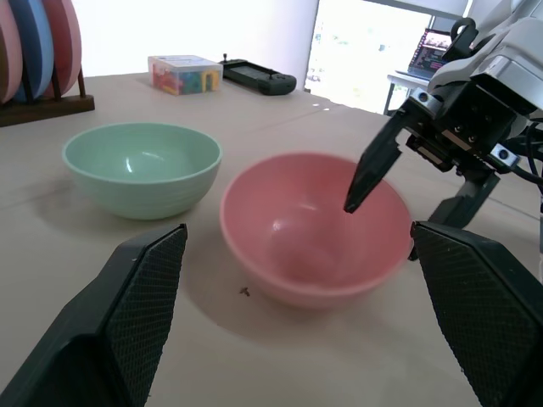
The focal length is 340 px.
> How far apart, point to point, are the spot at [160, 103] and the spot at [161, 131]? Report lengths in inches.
approximately 10.5 in
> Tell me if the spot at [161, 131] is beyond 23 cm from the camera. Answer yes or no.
yes
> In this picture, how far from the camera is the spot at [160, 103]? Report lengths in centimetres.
approximately 60.7 cm
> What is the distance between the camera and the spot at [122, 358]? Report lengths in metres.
approximately 0.062 m
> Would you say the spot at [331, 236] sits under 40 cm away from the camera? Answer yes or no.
yes
